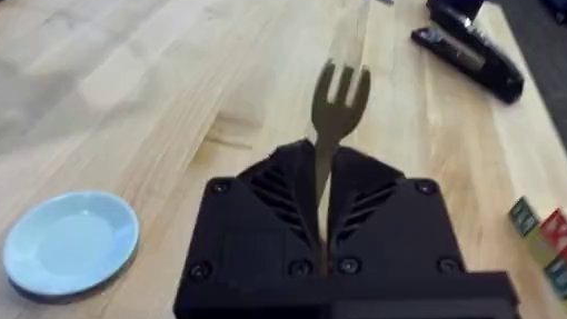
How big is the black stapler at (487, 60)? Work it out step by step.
Real size: about 15.8 cm
Opposite edges: (432, 24), (523, 84)
Size in the image = sqrt((523 - 432)^2 + (84 - 24)^2) = 109 px
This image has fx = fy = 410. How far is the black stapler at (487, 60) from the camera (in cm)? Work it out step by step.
Distance from the camera = focal length * real size / size in the image = 410 * 15.8 / 109 = 59.4 cm
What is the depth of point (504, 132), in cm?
50.6
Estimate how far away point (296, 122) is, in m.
0.431
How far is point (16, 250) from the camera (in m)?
0.261
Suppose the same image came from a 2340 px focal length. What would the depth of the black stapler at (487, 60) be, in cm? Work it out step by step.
Distance from the camera = focal length * real size / size in the image = 2340 * 15.8 / 109 = 339.2 cm
